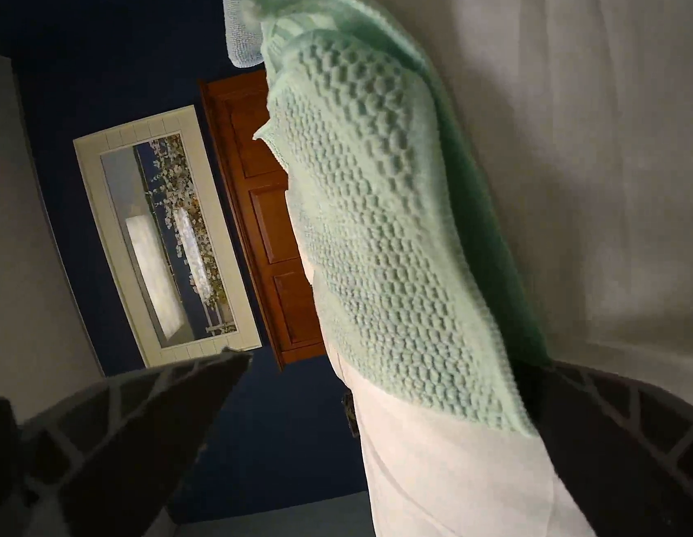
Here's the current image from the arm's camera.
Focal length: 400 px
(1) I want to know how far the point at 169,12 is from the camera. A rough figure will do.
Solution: approximately 1.9 m
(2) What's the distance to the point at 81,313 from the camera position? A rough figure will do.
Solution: approximately 2.4 m
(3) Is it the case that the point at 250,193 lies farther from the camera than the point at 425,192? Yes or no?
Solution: yes
